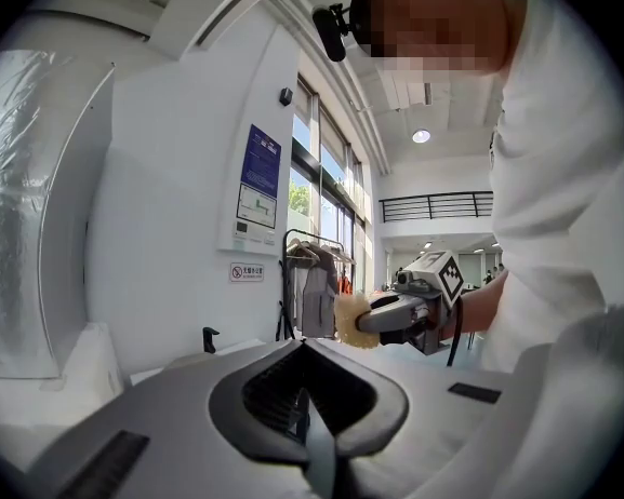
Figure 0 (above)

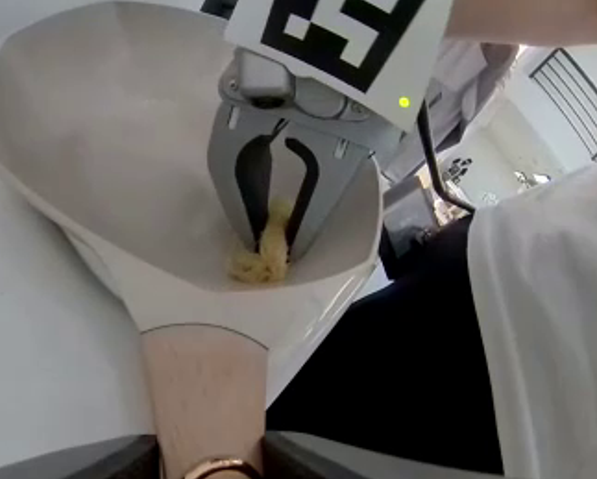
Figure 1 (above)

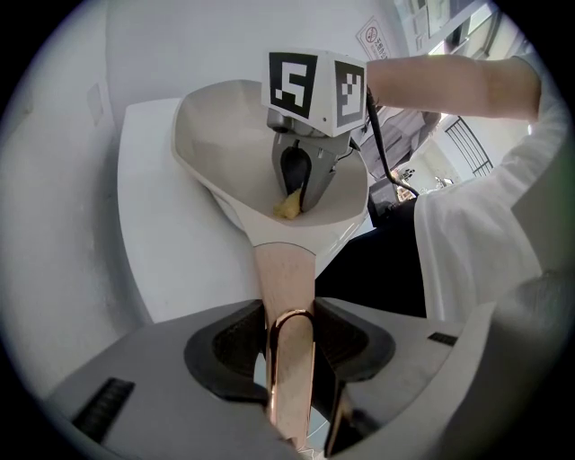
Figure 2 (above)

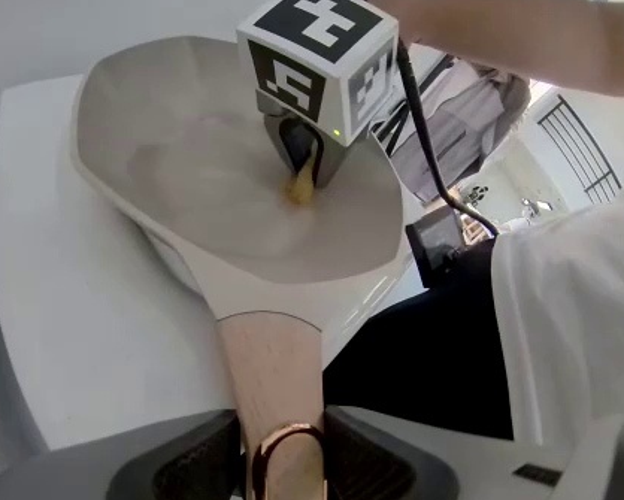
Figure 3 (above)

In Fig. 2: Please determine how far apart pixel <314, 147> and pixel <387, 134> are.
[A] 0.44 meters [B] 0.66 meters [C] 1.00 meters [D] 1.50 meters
C
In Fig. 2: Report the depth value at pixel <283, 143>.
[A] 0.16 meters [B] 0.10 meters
A
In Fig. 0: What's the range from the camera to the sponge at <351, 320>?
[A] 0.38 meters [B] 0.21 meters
B
